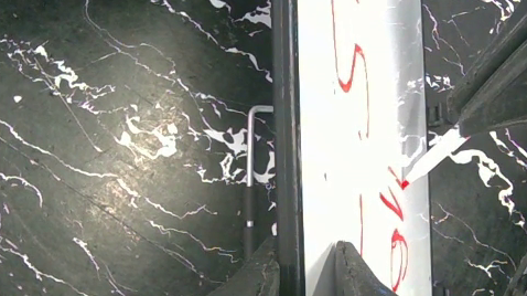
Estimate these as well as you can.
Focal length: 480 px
(1) Rotate the picture 90 degrees clockwise: which edge, top or bottom, is the marker at <450, 140> now closer to?
Solution: bottom
(2) Suppose a robot drags the marker at <450, 140> a little to the left. Relative to the image, is that away from the centre or toward the centre?
Solution: toward the centre
